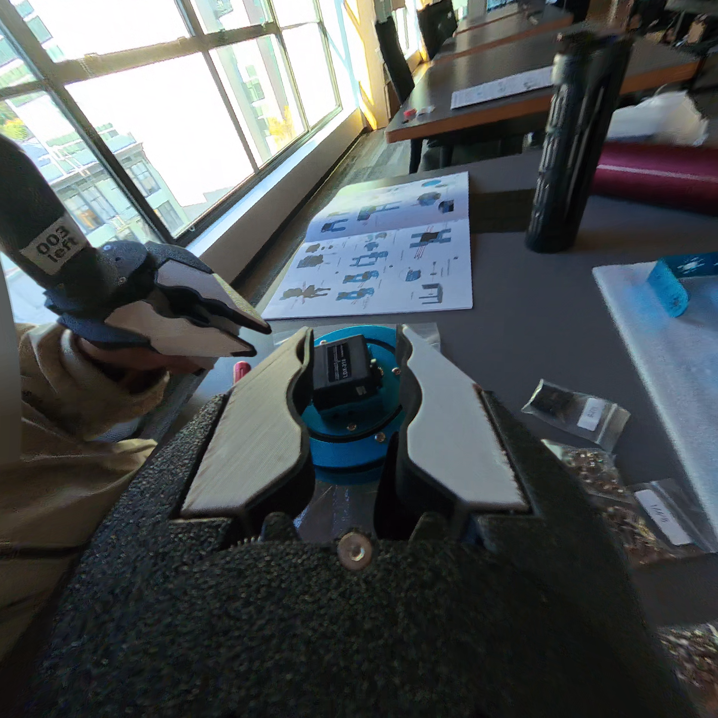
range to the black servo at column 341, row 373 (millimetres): 188
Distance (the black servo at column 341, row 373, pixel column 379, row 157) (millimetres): 3941
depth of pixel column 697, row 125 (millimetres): 399
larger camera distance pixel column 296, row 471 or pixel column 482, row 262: pixel column 482, row 262
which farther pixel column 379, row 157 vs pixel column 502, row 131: pixel column 379, row 157
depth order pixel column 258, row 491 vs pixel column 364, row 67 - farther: pixel column 364, row 67
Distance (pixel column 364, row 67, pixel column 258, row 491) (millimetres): 5288
